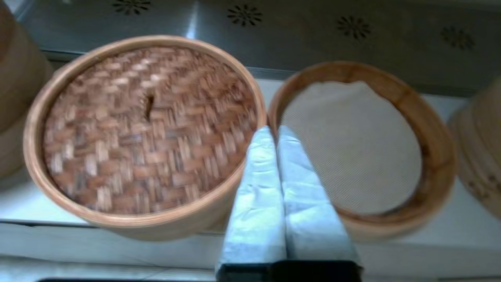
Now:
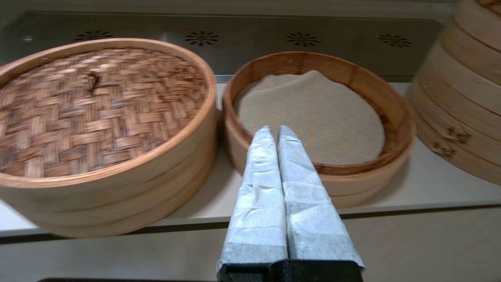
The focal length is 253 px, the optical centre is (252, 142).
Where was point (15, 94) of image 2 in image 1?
[76, 107]
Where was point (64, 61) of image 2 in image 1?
[115, 63]
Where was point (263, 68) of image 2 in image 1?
[310, 76]
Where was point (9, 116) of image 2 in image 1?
[74, 135]
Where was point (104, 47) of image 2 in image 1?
[151, 45]
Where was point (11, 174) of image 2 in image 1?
[86, 200]
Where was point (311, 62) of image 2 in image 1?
[361, 74]
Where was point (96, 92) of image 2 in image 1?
[151, 116]
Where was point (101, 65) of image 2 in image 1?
[153, 77]
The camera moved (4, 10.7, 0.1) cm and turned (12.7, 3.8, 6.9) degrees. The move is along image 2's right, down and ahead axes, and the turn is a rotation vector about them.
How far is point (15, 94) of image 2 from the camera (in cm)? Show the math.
In image 1: (76, 107)
Lens distortion: small
Corrected for the turn = (76, 107) rotated by (-12.7, -3.8, -6.9) degrees = (50, 187)
Shift in y = 187 - 94 = 93 px
Pixels from centre = 187 - 142 = 45 px
Depth = (focal length × move down - pixels from centre × move ahead) / shift = (253 × 10.7 - 45 × 0.1) / 93 = (2707.1 - 4.5) / 93 = 2702.6 / 93 = 29.1 cm
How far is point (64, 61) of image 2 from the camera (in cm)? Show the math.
In image 1: (115, 63)
Lens distortion: small
Corrected for the turn = (115, 63) rotated by (-12.7, -3.8, -6.9) degrees = (93, 137)
Shift in y = 137 - 61 = 76 px
Pixels from centre = 137 - 142 = -5 px
Depth = (focal length × move down - pixels from centre × move ahead) / shift = (253 × 10.7 - (-5) × 0.1) / 76 = (2707.1 - (-0.5)) / 76 = 2707.6 / 76 = 35.6 cm
